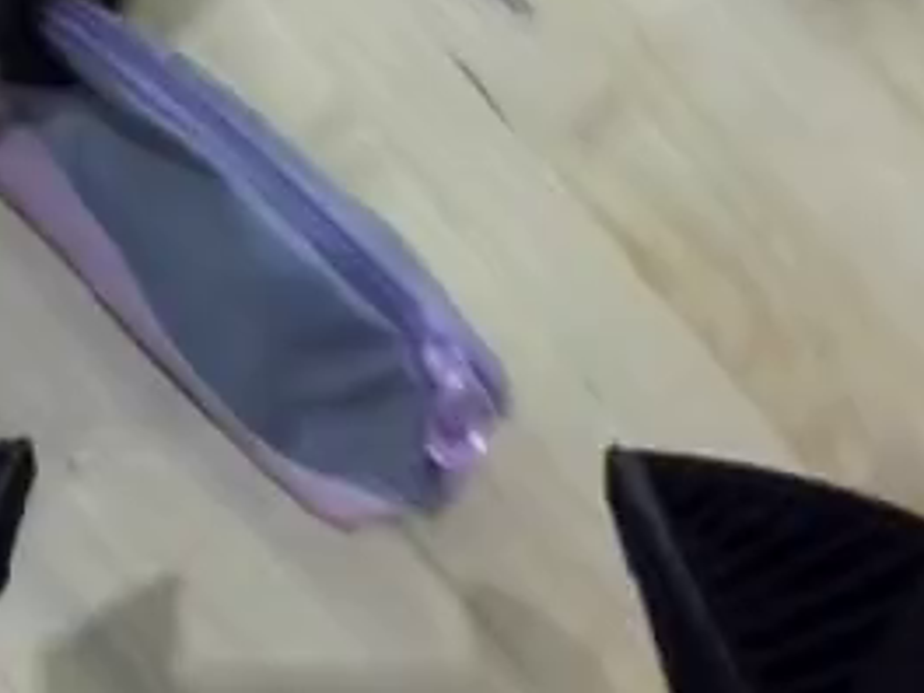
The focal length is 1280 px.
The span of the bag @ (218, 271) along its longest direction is 0.179 m.
